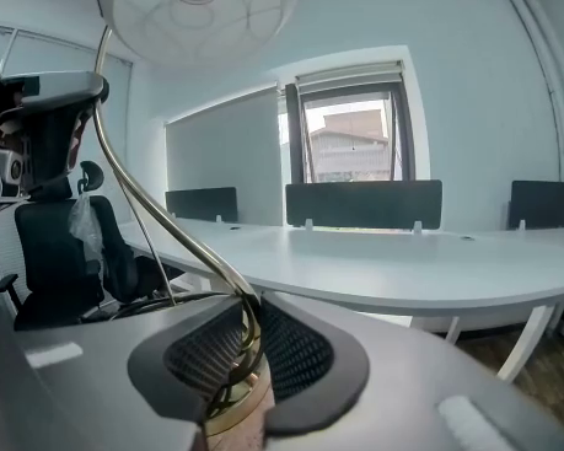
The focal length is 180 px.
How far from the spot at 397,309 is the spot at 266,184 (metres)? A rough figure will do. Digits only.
1.06

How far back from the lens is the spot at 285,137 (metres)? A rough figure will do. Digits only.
1.22

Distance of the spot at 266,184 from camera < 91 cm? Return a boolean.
False

